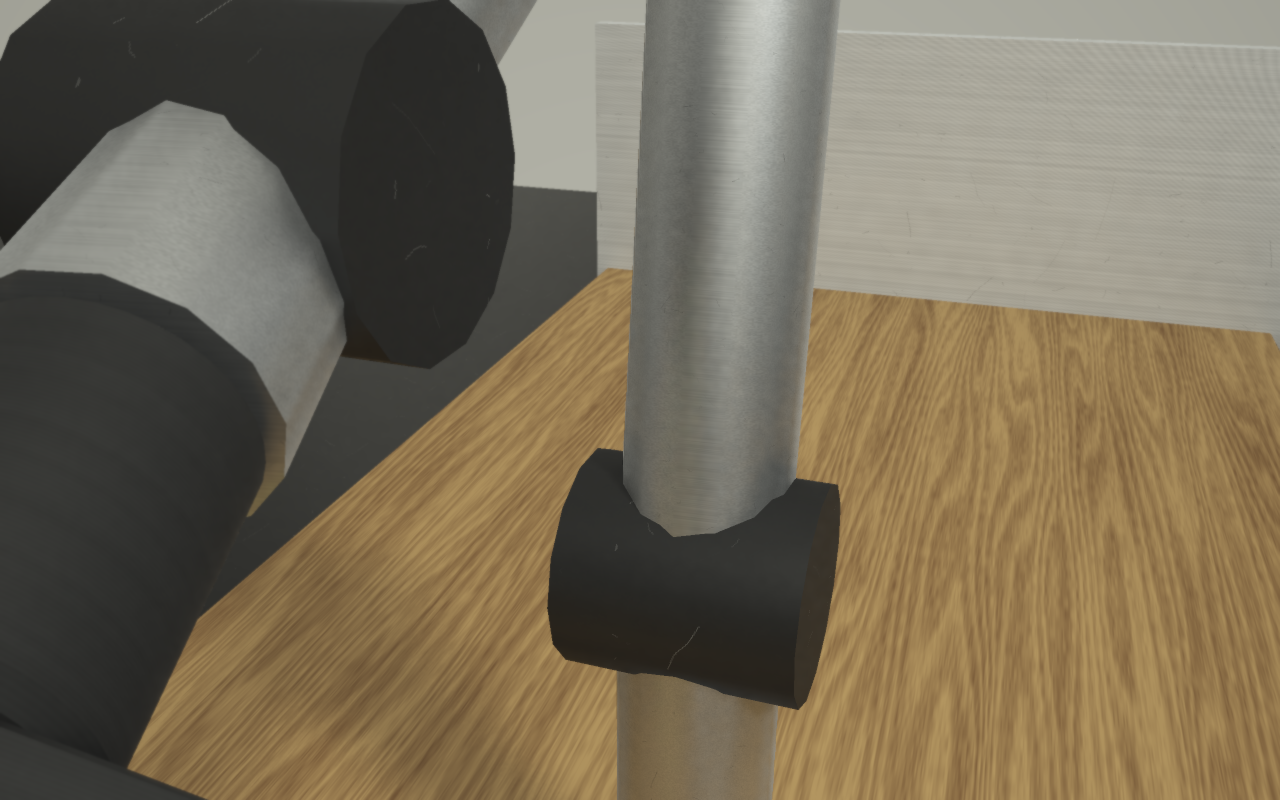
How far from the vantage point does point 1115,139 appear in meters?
1.065

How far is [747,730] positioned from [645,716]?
0.031 metres

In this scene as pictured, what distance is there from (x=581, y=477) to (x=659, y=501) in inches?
1.13

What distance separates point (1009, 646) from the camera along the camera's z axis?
63.4cm

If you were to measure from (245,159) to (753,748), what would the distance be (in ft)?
0.802

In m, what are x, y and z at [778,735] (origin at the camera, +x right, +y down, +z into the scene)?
(0.067, 0.162, 0.566)

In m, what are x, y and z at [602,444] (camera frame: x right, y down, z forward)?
(-0.028, 0.033, 0.862)

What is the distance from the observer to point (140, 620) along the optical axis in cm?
13.7

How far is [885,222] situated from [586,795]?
2.524 feet

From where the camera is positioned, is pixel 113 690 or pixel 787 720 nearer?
pixel 113 690

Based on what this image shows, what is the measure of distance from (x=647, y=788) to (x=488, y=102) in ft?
0.738

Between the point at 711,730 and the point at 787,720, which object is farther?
the point at 787,720

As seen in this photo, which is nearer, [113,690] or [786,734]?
[113,690]

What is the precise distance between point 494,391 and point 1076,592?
18.71 inches

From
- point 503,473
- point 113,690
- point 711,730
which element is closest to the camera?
point 113,690

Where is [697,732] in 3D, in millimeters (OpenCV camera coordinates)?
(17, 98, 347)

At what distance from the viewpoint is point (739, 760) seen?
0.355m

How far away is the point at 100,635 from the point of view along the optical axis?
130mm

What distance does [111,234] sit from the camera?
6.41 inches

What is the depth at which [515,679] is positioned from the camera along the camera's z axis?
60.5 cm

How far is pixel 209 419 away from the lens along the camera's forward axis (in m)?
0.156

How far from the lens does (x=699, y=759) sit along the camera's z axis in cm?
35.1

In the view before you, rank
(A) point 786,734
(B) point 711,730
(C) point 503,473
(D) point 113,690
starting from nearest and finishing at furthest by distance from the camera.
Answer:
1. (D) point 113,690
2. (B) point 711,730
3. (A) point 786,734
4. (C) point 503,473
